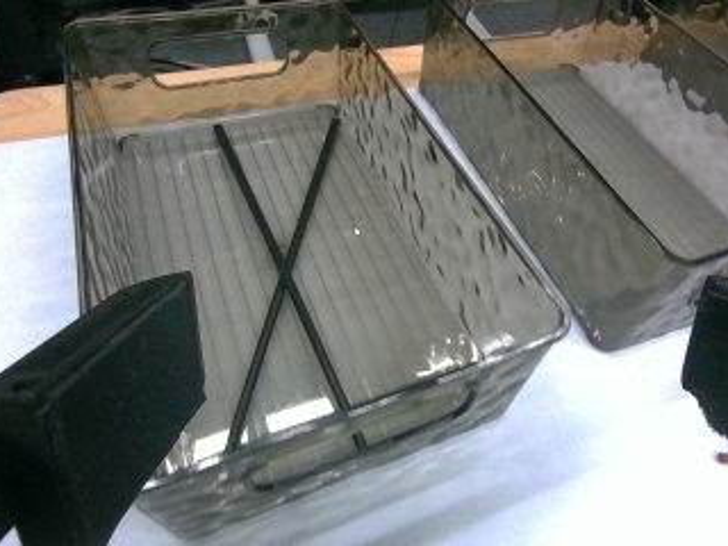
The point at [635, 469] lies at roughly 21.4 cm from the camera.
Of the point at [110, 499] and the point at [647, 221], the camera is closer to the point at [110, 499].
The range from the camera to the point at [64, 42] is 26.3 cm.
